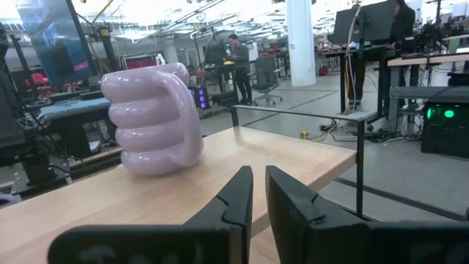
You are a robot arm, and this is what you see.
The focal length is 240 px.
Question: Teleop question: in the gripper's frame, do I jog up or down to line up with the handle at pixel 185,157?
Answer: You'd move down.

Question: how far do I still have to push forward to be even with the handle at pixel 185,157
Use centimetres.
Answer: Close to 9 centimetres.

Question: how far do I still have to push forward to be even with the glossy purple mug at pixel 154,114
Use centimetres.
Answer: Close to 12 centimetres.

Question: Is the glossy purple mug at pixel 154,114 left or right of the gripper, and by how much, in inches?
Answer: I'd say 3 inches left.

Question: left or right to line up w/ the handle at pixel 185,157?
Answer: From what I can see, left.

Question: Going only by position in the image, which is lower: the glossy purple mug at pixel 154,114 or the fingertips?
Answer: In the image, the fingertips appear lower than the glossy purple mug at pixel 154,114.

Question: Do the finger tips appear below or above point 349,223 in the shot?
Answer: The finger tips appear above point 349,223 in the shot.

